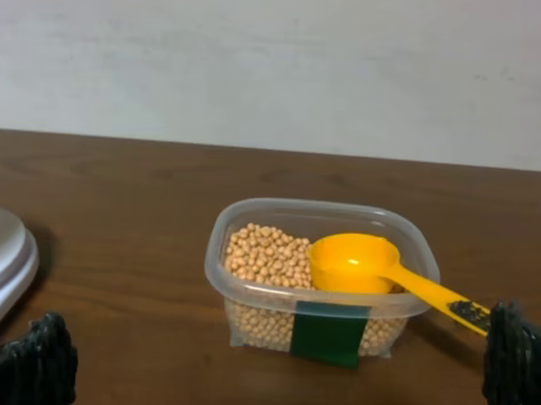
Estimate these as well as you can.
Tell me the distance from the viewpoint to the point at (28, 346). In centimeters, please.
8.3 centimeters
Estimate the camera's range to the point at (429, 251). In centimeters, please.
29.9 centimeters
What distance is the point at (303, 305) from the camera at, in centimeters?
25.6 centimeters
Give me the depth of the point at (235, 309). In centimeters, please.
27.5 centimeters
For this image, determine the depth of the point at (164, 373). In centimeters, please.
27.8 centimeters
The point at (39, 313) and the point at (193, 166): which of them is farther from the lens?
The point at (193, 166)
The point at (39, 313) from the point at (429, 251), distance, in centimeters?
29.8 centimeters
